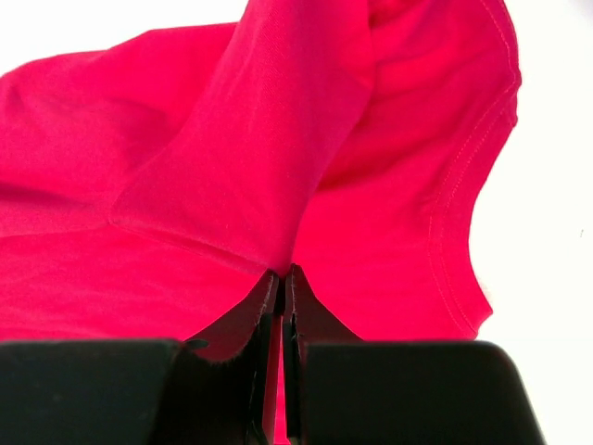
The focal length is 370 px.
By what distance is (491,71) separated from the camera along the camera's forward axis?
0.189 metres

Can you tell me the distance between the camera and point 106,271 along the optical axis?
11.11 inches

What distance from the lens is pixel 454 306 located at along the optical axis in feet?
0.860

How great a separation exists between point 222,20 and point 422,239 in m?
0.178

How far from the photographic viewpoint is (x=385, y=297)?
0.267 m

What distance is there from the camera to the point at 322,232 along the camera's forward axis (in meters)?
0.246

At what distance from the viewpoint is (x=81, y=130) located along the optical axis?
22.5cm

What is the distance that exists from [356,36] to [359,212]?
4.03 inches

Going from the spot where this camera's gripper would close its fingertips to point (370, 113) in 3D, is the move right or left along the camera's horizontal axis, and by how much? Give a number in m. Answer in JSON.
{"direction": "right", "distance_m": 0.046}

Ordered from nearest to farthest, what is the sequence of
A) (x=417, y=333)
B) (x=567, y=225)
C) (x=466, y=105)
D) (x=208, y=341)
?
(x=208, y=341) < (x=466, y=105) < (x=567, y=225) < (x=417, y=333)

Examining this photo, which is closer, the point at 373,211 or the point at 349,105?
the point at 349,105

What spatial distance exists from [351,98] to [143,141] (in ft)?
0.426

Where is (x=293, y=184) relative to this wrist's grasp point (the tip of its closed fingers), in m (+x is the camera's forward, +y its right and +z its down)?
(0.030, 0.003, -0.039)

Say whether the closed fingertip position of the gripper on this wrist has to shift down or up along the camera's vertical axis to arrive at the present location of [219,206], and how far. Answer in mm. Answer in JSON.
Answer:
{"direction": "up", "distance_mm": 30}

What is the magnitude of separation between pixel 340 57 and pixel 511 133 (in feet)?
0.357

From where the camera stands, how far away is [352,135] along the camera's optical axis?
214 mm

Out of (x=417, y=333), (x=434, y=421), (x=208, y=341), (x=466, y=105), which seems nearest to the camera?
(x=434, y=421)

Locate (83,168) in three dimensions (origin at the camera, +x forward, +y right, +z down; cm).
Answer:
(23.6, -13.9, -3.7)

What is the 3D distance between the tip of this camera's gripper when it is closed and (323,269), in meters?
0.115

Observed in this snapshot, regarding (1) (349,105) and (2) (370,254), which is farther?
(2) (370,254)

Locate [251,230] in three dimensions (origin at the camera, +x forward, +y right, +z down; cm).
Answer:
(18.9, -2.4, 0.3)

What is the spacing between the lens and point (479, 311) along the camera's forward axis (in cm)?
26.0

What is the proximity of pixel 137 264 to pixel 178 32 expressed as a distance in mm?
165

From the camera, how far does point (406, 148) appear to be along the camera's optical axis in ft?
0.696

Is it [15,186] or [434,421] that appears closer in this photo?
[434,421]

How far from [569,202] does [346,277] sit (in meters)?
0.149

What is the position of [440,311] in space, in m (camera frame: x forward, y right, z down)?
(0.265, 0.103, 0.062)
